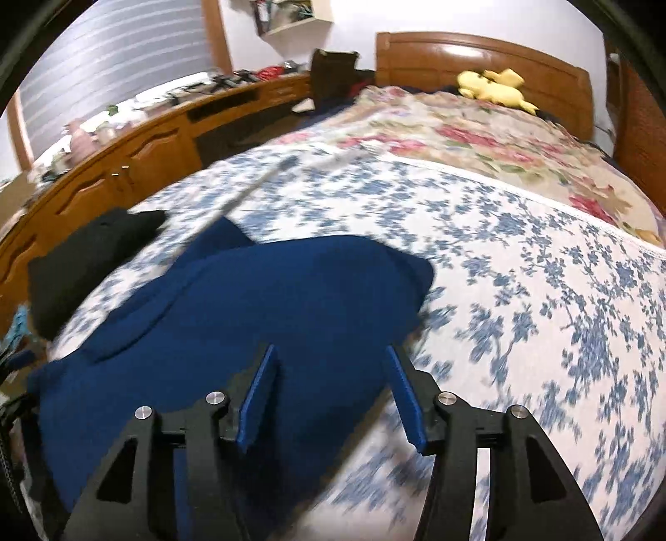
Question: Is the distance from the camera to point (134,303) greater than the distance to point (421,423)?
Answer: Yes.

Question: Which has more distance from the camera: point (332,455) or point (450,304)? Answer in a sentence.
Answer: My answer is point (450,304).

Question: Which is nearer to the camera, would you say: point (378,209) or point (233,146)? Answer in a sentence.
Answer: It's point (378,209).

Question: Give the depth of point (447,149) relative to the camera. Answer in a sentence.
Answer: The depth is 0.393 m.

